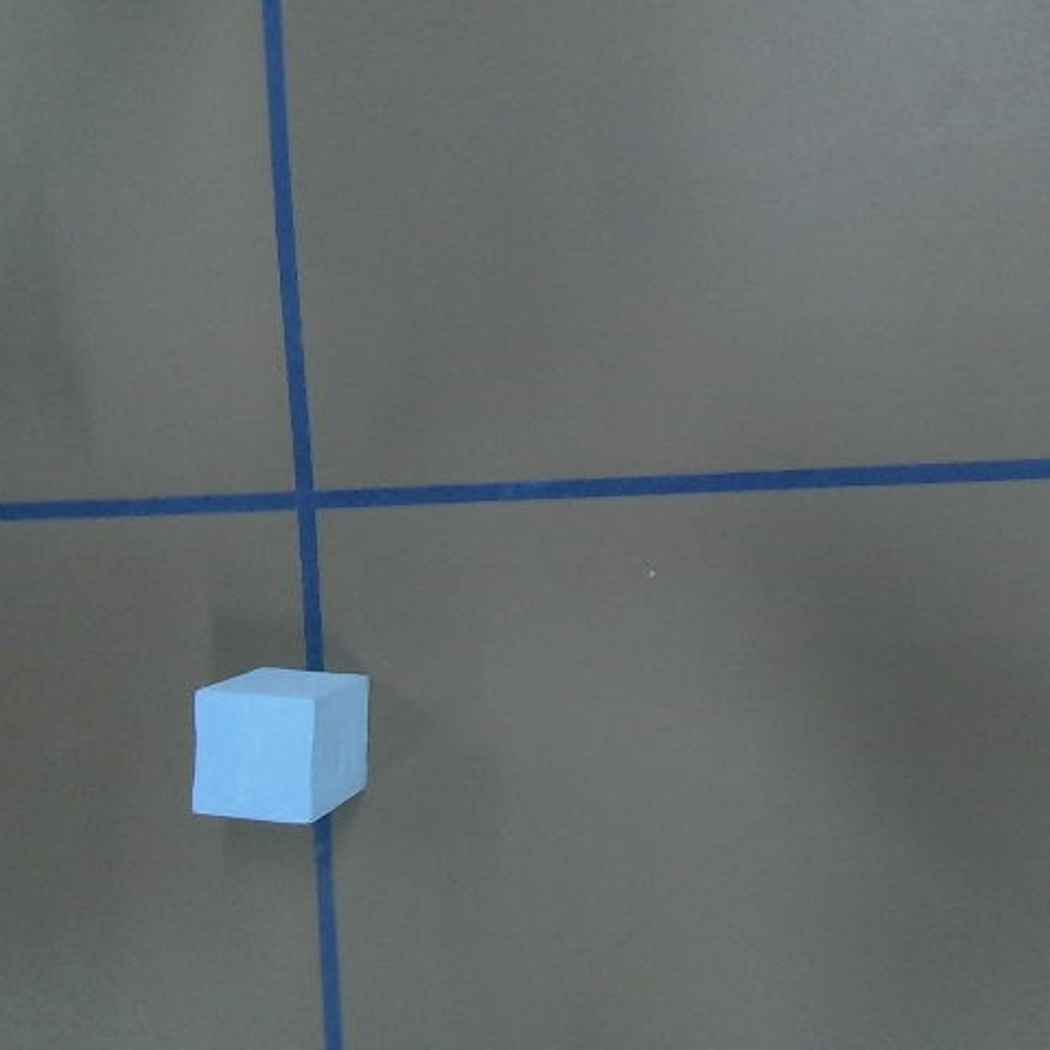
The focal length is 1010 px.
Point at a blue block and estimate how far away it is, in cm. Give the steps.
Position in the image: (278, 733)
Opposite edges: (198, 743), (367, 747)
Size in the image = √((367 - 198)² + (747 - 743)²) = 169 px
Actual size ≈ 8.2 cm
Depth = focal length · actual size / size in the image = 1010 · 8.2 / 169 = 49.0 cm
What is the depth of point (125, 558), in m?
0.540
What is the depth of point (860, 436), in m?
0.492
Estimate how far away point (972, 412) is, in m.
0.486
